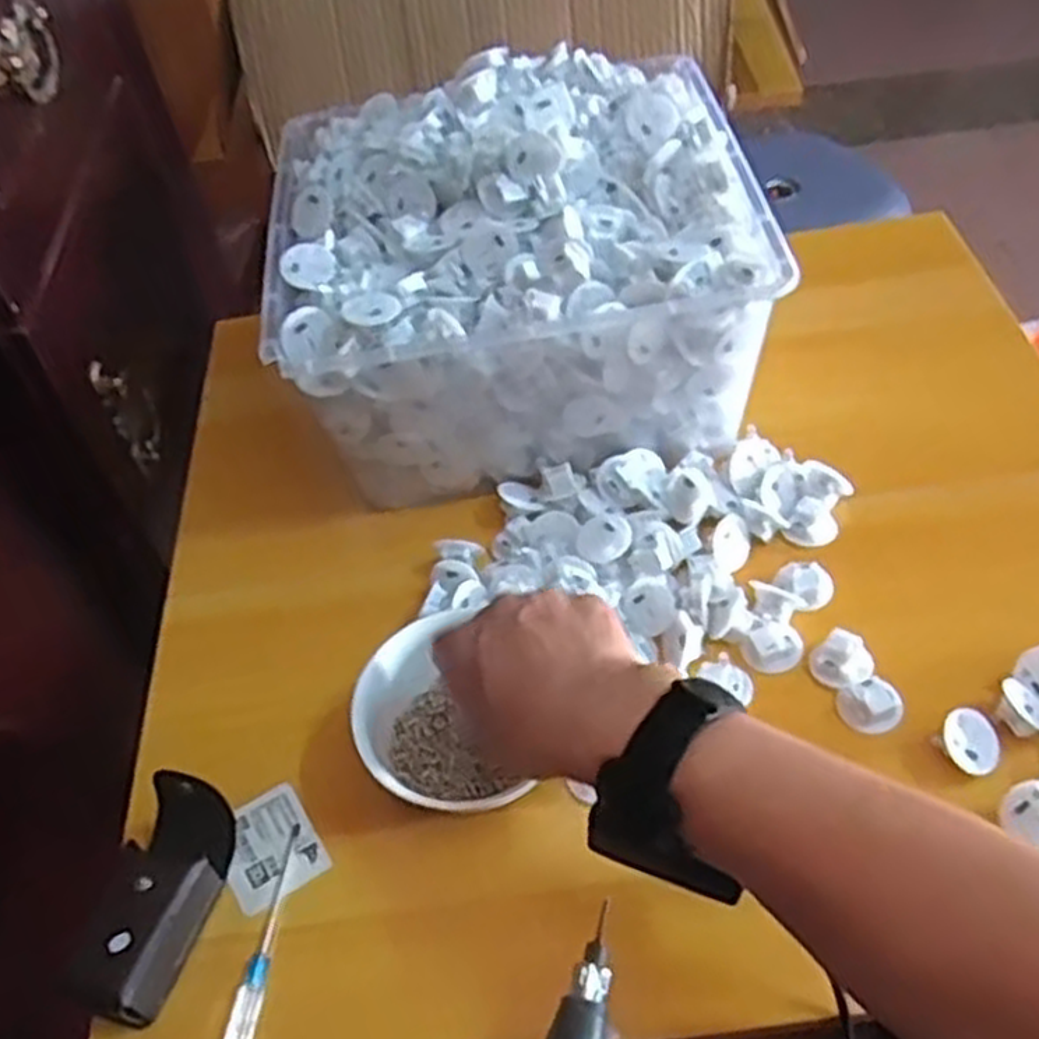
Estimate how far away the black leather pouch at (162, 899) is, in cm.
50.4
